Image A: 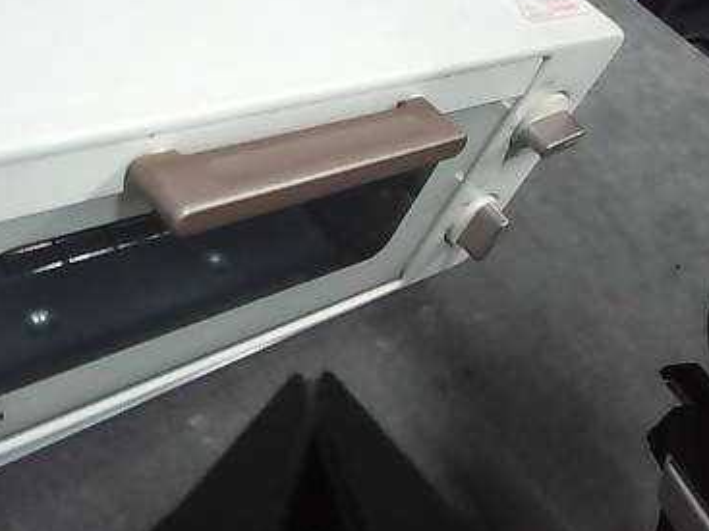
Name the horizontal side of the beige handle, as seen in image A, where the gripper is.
right

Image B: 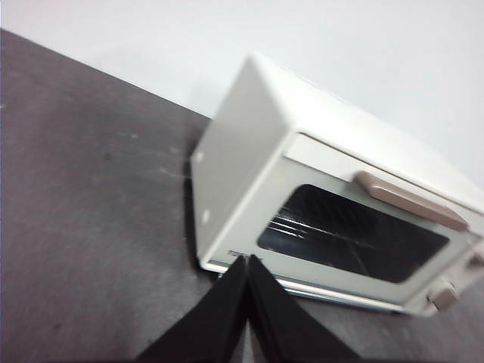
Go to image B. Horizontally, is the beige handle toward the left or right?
right

